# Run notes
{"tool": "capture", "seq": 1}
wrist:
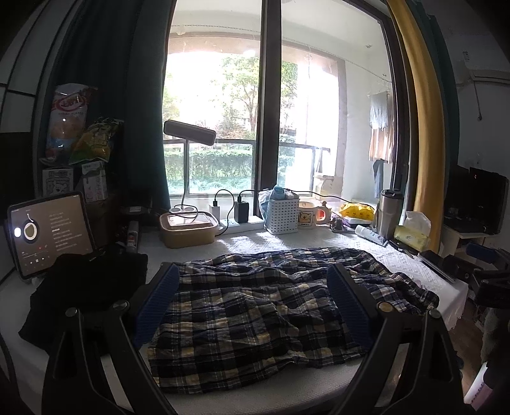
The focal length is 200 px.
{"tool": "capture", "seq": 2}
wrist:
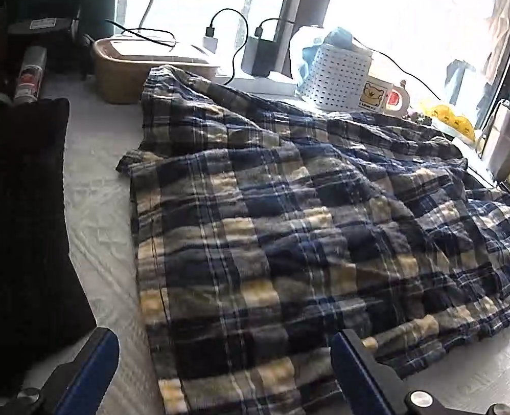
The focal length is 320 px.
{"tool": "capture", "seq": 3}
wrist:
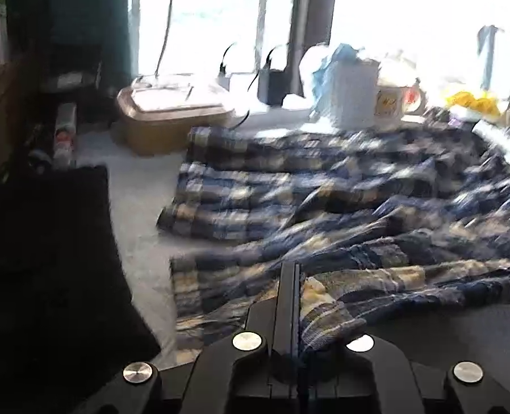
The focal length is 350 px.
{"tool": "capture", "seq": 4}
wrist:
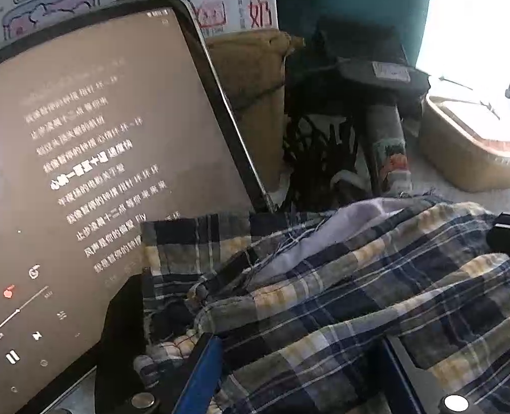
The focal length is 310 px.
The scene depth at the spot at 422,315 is 4 inches.
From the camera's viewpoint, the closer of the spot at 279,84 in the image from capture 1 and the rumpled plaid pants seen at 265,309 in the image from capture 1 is the rumpled plaid pants seen at 265,309 in the image from capture 1.
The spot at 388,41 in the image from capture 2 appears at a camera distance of 78 inches.
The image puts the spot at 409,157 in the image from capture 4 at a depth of 11 inches.
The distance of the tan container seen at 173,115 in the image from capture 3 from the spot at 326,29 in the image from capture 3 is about 15 inches.
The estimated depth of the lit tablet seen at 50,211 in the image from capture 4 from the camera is 5 inches.
